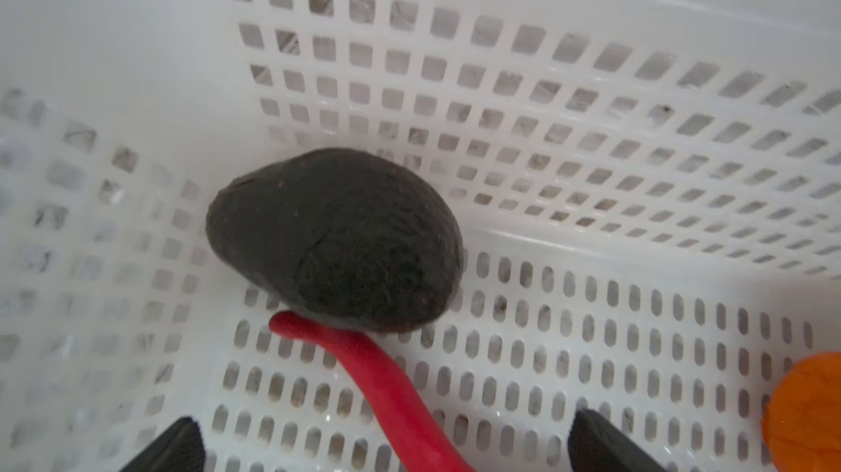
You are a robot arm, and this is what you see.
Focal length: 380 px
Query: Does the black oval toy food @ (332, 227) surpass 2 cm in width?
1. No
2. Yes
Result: 2
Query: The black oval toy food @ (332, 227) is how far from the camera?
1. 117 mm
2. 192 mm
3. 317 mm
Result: 1
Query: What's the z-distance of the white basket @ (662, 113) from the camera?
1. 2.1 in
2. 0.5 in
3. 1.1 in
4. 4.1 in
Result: 4
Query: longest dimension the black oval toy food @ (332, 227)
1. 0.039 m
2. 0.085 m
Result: 2
